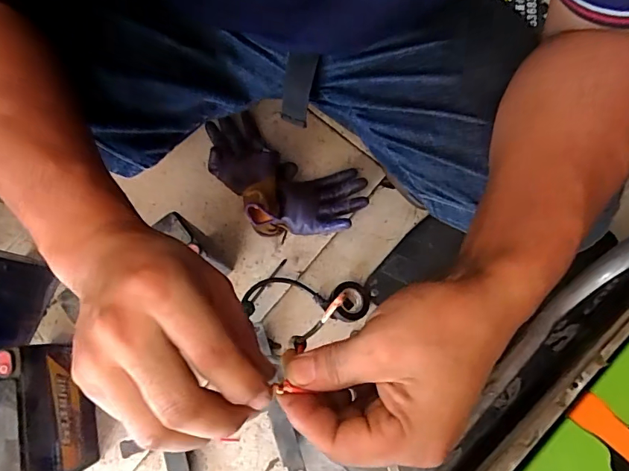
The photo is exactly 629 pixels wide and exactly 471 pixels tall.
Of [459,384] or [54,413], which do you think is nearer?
[459,384]

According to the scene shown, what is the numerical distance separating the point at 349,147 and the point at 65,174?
1.753 feet

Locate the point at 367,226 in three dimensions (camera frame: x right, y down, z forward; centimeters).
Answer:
(8.8, -1.4, 71.7)

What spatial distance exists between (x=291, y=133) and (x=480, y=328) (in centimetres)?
60.6

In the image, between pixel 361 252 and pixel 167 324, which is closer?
pixel 167 324

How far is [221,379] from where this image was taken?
8.23 inches

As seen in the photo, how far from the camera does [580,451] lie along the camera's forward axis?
386 mm

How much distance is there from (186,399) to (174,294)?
0.160ft

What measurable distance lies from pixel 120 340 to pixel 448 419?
0.161 m

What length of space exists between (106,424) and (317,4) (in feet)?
2.132

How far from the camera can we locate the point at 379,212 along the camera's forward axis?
2.370ft

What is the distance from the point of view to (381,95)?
432 mm

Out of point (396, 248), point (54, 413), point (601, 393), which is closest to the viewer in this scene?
point (601, 393)

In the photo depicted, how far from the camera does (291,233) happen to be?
0.714m

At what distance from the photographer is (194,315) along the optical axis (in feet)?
0.685

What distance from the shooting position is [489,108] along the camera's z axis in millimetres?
366

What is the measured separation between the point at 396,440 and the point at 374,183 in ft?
1.815

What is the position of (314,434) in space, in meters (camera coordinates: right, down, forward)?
(0.000, 0.103, 0.225)

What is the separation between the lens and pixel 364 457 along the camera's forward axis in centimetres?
21.3

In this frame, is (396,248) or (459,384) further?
(396,248)

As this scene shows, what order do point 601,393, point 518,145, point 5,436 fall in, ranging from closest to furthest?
1. point 518,145
2. point 601,393
3. point 5,436

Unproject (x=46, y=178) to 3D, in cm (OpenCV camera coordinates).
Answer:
(-16.4, -3.5, 26.6)

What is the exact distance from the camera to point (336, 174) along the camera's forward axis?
711 millimetres
